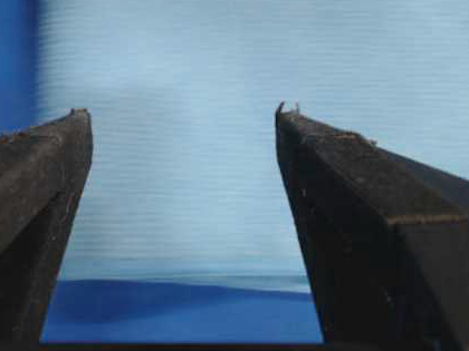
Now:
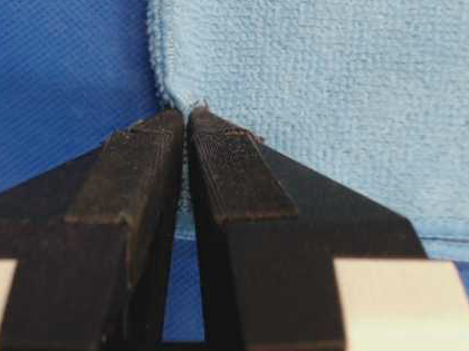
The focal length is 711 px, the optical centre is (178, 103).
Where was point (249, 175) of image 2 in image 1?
on the gripper
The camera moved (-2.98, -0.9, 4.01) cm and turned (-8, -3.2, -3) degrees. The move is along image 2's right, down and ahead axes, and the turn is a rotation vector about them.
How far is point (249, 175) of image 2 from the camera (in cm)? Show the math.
Match in image 1: it moves with the camera, so can't triangulate
Depth ≈ 10.2 cm
